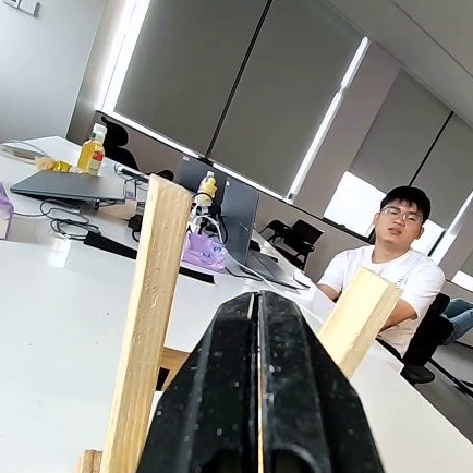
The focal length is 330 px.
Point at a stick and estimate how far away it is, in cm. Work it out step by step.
Position in the image: (165, 225)
Edge pixels: (123, 347), (160, 354)
Size in pixels = sqrt((160 - 123)^2 + (354 - 347)^2) = 38 px
True size ≈ 1.9 cm
Distance from the camera = focal length * true size / size in pixels = 330 * 1.9 / 38 = 16.5 cm
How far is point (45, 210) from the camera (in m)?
0.716
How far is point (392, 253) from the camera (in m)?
1.300
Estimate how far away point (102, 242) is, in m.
0.681
